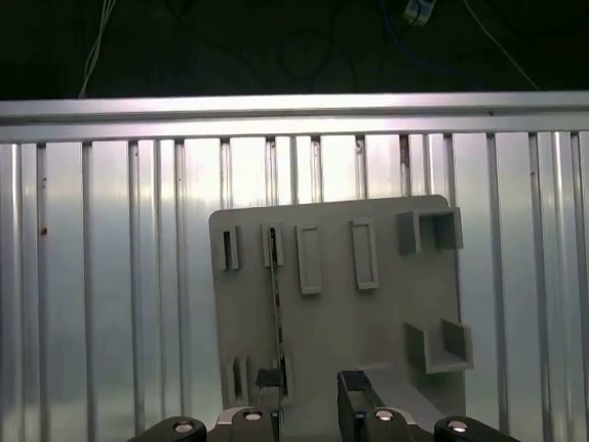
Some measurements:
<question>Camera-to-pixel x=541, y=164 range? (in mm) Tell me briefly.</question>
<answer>Pixel x=541, y=164 appears at a camera distance of 372 mm.</answer>
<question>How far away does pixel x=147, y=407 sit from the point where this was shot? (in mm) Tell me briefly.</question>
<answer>From the viewpoint of this photo, pixel x=147, y=407 is 338 mm away.</answer>
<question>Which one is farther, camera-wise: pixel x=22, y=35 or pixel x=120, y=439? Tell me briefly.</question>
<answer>Checking pixel x=22, y=35 against pixel x=120, y=439, the farther from the camera turns out to be pixel x=22, y=35.</answer>
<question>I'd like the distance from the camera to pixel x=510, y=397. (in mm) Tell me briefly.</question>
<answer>Measured from the camera, pixel x=510, y=397 is 357 mm away.</answer>
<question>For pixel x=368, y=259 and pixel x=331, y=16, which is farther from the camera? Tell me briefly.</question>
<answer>Between pixel x=368, y=259 and pixel x=331, y=16, the more distant from the lens is pixel x=331, y=16.</answer>
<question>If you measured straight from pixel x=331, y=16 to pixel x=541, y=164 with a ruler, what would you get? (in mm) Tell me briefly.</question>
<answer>The segment joining pixel x=331, y=16 and pixel x=541, y=164 has a length of 999 mm.</answer>
